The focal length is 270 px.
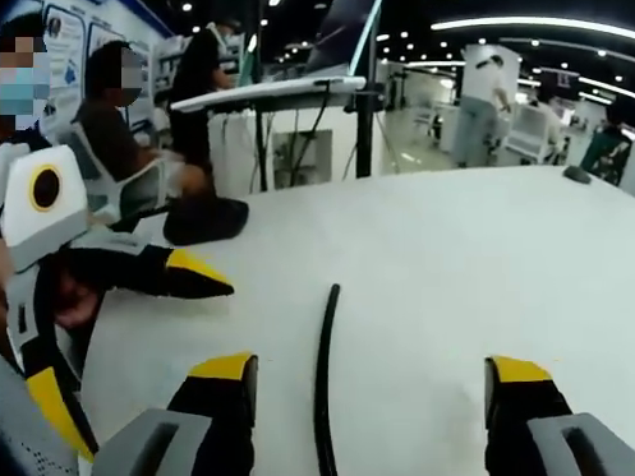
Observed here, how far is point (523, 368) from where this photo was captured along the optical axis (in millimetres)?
72

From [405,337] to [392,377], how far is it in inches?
1.20

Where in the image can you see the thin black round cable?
(325, 386)

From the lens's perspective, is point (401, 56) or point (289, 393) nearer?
point (289, 393)

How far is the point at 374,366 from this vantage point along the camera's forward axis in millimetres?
137

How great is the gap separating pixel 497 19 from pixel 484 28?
75.8cm

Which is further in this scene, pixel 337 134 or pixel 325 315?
pixel 337 134

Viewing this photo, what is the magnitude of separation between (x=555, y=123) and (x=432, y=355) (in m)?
2.981

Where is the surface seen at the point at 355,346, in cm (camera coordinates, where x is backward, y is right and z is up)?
(-15.1, 2.1, -6.5)

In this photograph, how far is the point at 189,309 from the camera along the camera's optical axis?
0.180 m

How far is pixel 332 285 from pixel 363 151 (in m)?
0.417

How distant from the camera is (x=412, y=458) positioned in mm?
87

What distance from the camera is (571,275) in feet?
0.576

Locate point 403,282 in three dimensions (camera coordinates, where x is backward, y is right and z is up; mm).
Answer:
(-198, 65, -35)

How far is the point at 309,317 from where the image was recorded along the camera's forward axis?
17.4 cm

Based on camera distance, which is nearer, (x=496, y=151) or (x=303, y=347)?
(x=303, y=347)

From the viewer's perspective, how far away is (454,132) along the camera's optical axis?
3141 millimetres

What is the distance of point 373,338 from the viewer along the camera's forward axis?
0.507 ft
